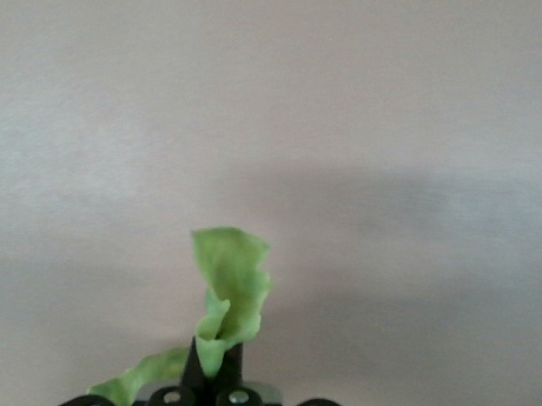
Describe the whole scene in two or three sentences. A frilly, light green, leaf-like piece stands up between the dark fingers of a gripper at the bottom of the view, with another green piece beside it to the left. Behind them is a plain greyish-beige surface with soft shadows and faint bright patches.
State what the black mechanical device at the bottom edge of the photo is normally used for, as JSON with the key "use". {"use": "grasping and holding objects"}
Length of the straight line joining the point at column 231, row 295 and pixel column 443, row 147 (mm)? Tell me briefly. Approximately 173 millimeters.
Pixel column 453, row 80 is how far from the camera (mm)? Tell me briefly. 261 millimeters from the camera.
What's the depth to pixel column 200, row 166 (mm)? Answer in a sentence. Pixel column 200, row 166 sits about 253 millimeters away.
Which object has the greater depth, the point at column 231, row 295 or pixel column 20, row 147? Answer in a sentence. I'd go with pixel column 20, row 147.
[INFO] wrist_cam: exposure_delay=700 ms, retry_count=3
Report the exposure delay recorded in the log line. The exposure delay is 700 ms.
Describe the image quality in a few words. Soft, slightly blurry and grainy.
